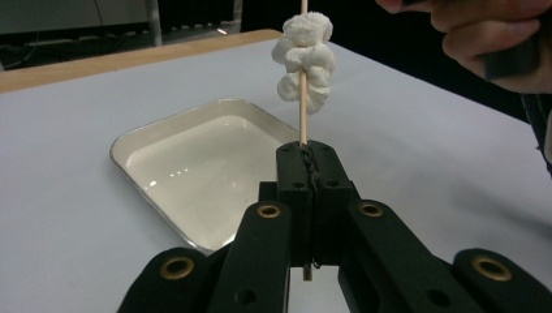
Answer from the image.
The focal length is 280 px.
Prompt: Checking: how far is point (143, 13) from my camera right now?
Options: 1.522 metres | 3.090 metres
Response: 1.522 metres

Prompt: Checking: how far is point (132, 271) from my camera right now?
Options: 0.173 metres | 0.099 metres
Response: 0.173 metres

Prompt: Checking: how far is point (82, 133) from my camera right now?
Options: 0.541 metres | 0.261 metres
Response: 0.261 metres

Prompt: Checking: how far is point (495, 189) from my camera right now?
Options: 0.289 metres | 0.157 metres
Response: 0.289 metres

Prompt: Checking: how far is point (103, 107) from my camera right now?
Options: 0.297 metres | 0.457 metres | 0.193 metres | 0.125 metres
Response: 0.297 metres

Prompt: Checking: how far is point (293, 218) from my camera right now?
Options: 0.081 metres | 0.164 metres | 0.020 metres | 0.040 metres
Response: 0.081 metres

